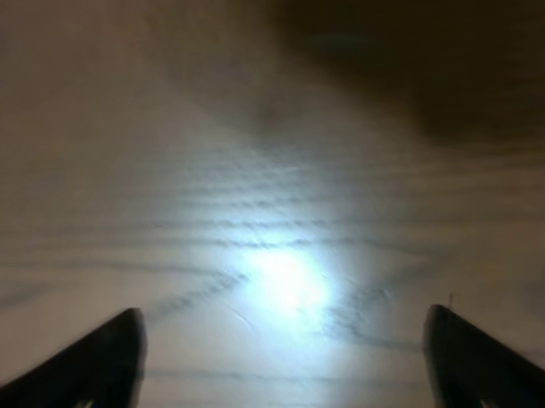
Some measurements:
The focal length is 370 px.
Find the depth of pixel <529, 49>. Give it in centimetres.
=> Around 12.6cm.
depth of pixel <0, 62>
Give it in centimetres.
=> That's 15.2cm.
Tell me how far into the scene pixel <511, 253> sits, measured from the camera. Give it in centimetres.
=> About 15.3cm.
